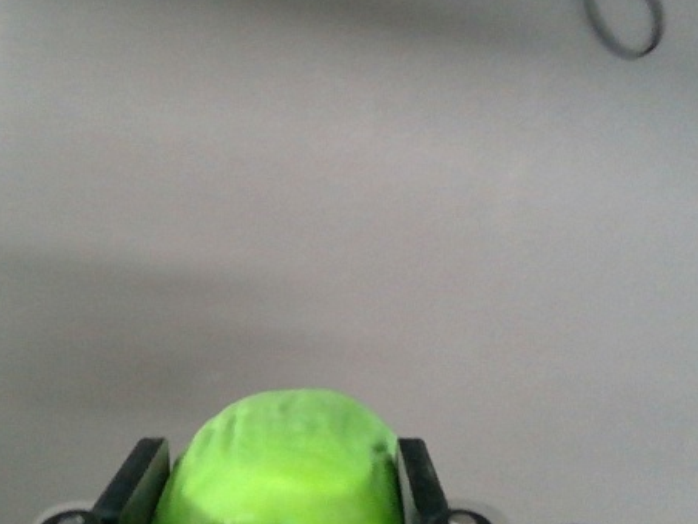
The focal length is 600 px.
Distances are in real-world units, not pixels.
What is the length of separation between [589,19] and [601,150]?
4.17 inches

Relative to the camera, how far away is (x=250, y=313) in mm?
512

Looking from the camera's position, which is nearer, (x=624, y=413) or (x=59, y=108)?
(x=59, y=108)

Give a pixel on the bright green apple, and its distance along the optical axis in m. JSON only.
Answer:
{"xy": [275, 510], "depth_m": 0.118}

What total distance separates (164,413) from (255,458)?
43.0 centimetres

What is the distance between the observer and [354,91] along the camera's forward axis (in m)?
0.48

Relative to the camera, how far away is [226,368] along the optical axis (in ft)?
1.70

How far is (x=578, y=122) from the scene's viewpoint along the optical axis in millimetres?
507

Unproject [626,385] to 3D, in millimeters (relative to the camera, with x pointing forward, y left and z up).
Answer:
(556, -250, -112)

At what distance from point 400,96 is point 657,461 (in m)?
0.41

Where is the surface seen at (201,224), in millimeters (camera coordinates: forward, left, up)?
(494, 124, 31)

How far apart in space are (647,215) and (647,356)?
0.13 m

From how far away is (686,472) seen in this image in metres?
0.58

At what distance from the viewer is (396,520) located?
12.8 centimetres

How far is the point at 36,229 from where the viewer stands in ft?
1.58

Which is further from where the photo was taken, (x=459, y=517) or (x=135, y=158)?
(x=135, y=158)

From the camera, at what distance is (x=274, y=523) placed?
11.7 centimetres

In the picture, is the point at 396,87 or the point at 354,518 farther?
the point at 396,87
